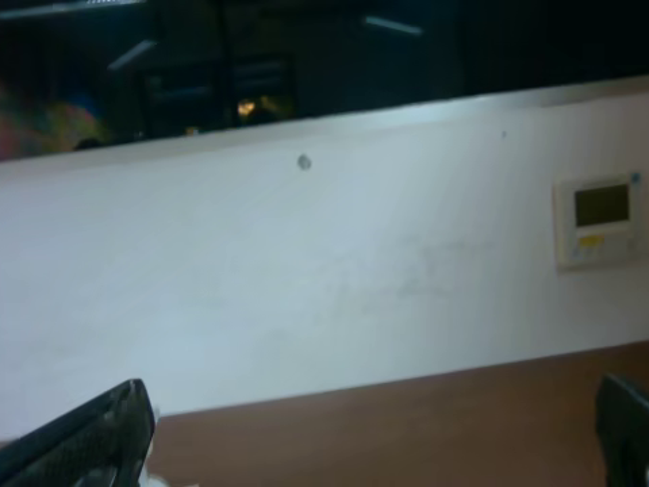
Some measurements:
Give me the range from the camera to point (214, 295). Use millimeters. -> 632 mm
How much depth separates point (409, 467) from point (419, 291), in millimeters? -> 163 mm
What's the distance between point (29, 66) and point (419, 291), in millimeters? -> 599 mm
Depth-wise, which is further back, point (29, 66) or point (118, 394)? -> point (29, 66)
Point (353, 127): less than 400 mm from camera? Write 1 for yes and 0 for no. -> 0
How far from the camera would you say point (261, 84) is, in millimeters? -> 594 mm
